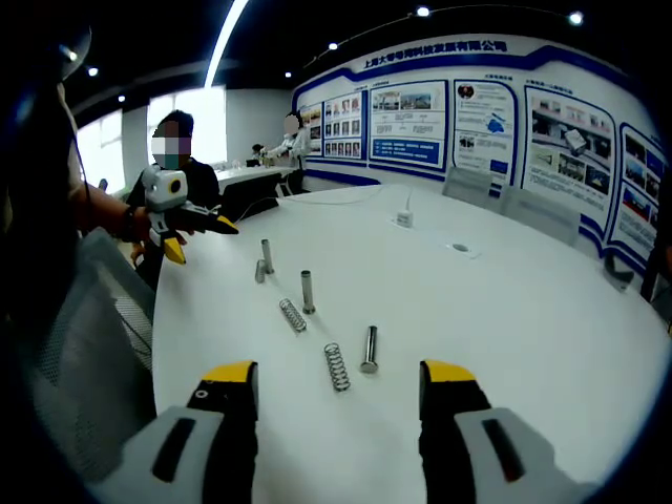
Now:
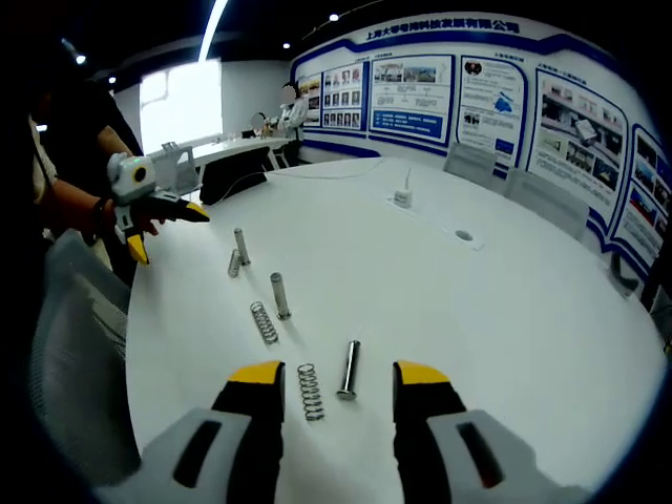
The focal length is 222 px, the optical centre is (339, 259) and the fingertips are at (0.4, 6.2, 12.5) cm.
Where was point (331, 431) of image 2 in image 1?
[357, 399]
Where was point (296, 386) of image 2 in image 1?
[324, 363]
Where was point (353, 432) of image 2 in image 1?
[377, 400]
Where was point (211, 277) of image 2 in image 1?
[238, 282]
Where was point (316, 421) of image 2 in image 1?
[343, 391]
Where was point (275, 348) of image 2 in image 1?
[303, 335]
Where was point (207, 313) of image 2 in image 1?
[237, 310]
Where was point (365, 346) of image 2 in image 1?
[381, 332]
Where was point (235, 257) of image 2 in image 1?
[260, 267]
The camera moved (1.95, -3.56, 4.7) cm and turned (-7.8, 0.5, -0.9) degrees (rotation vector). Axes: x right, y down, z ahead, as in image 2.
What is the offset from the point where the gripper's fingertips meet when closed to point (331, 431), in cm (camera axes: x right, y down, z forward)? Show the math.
In image 1: (357, 399)
Lens distortion: too large to triangulate
Depth by eye ≈ 13.8 cm
Right of the camera ≈ -0.7 cm
Down from the camera ≈ 13.6 cm
From the fingertips = (right, down, depth) − fingertips = (-0.7, 13.6, 13.8) − (0.4, 6.2, 12.5) = (-1.1, 7.4, 1.3) cm
Is that point where the fingertips would close? no
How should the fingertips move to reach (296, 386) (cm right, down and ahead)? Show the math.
In image 1: (324, 363)
Lens distortion: too large to triangulate
Depth by eye ≈ 17.0 cm
Right of the camera ≈ -3.8 cm
Down from the camera ≈ 11.2 cm
From the fingertips = (right, down, depth) − fingertips = (-3.8, 11.2, 17.0) − (0.4, 6.2, 12.5) = (-4.2, 5.0, 4.5) cm
Is that point where the fingertips would close? no
